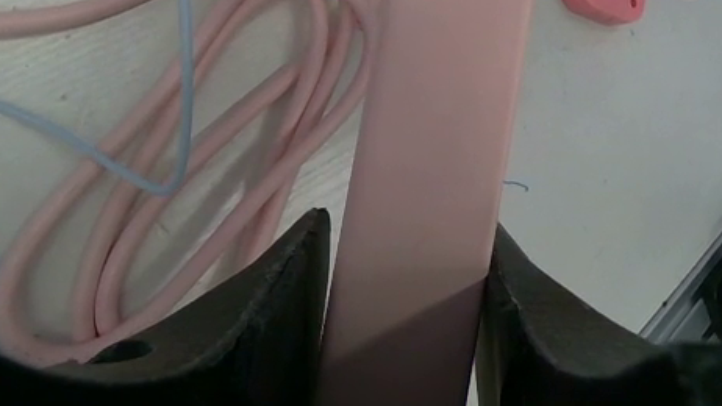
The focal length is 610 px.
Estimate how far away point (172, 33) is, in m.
0.226
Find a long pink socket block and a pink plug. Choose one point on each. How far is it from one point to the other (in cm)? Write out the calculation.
Long pink socket block: pixel (414, 253), depth ≈ 10.4 cm
Pink plug: pixel (605, 0), depth ≈ 34.4 cm
Difference across the image ≈ 13.5 cm
Depth difference = 34.4 - 10.4 = 24.0 cm
Straight-line distance = sqrt(difference across the image^2 + depth difference^2) = sqrt(13.5^2 + 24.0^2) = 27.5 cm
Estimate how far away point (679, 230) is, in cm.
40.0
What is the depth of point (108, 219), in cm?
20.6
